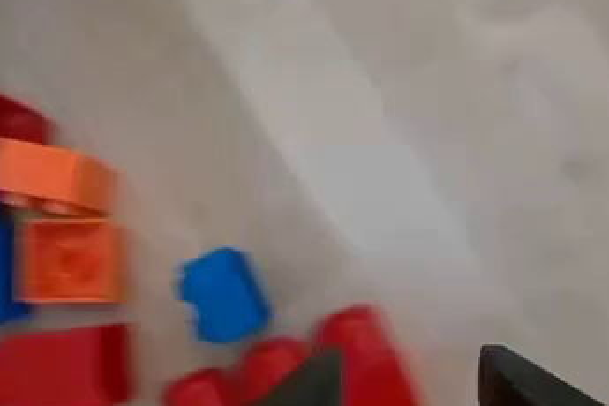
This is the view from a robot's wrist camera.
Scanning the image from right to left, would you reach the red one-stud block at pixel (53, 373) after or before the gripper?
after
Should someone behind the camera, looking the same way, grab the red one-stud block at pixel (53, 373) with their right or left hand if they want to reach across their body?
right
